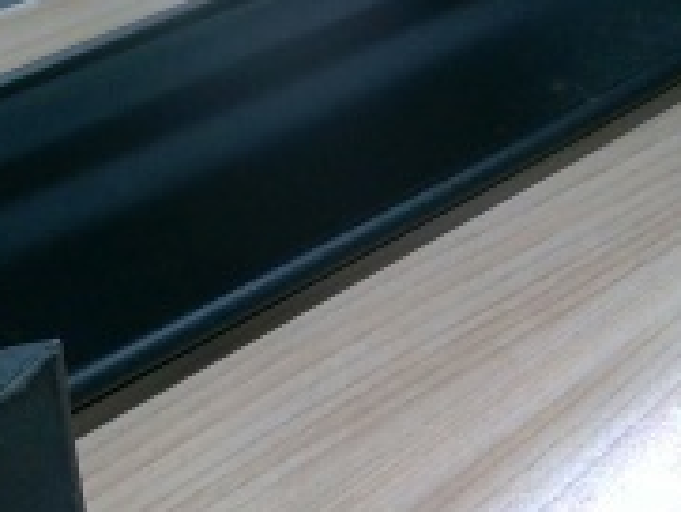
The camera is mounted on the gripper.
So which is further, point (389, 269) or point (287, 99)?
point (287, 99)
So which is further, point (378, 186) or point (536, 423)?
point (378, 186)
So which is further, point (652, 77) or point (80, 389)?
point (652, 77)
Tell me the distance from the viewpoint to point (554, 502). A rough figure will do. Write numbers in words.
one hundred thirty-four millimetres
